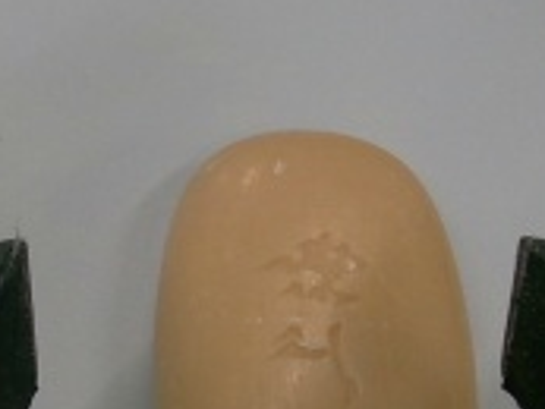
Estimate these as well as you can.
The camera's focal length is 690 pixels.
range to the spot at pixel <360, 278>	12 cm
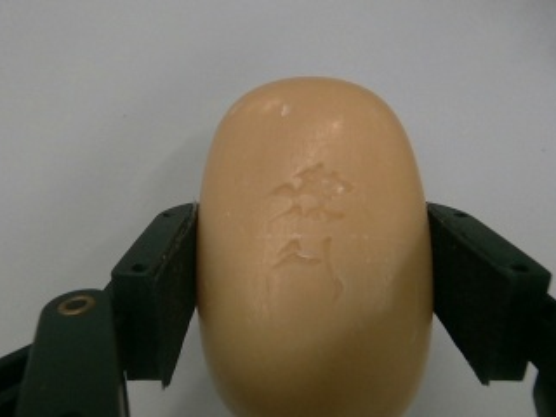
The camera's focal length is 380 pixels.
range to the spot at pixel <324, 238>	8 cm
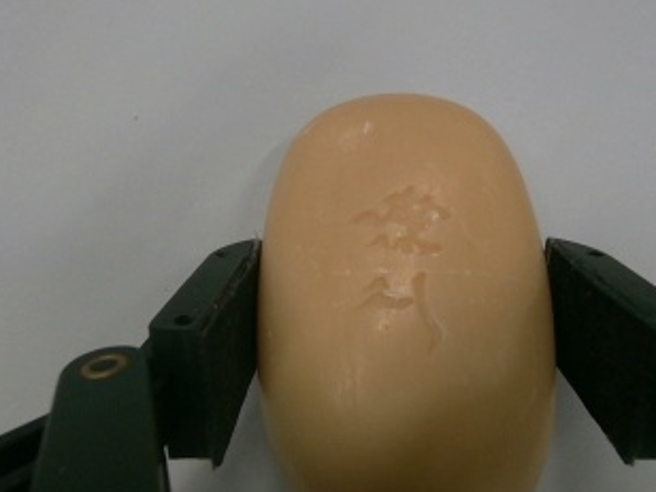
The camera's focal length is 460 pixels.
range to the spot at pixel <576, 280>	8 cm
